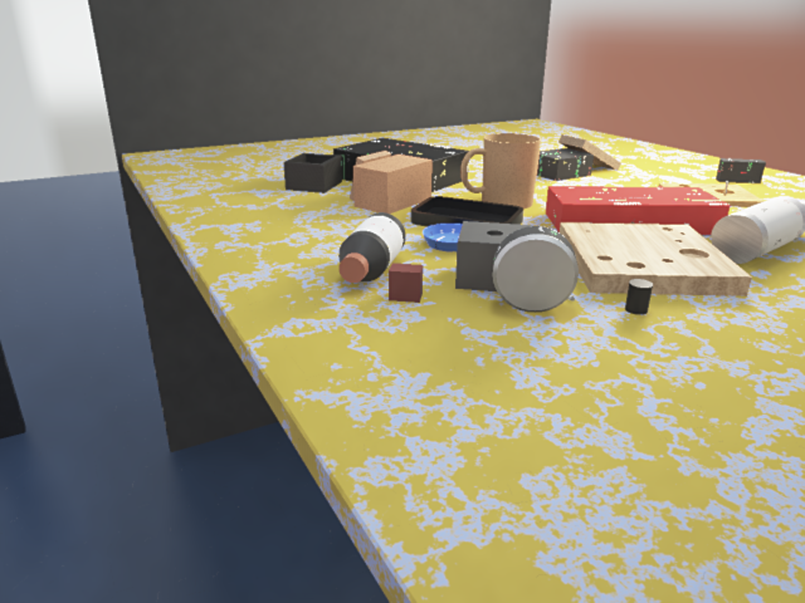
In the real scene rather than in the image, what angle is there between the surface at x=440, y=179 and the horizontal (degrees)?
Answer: 90
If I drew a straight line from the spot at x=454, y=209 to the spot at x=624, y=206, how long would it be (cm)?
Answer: 25.3
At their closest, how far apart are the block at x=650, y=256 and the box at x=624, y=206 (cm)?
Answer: 1.9
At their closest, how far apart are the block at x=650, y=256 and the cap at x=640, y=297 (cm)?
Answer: 3.2
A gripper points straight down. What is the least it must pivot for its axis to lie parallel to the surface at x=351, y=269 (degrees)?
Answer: 0
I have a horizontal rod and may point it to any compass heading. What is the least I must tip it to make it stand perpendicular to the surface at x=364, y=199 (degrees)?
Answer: 0
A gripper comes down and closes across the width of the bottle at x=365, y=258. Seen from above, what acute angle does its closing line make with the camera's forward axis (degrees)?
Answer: 75
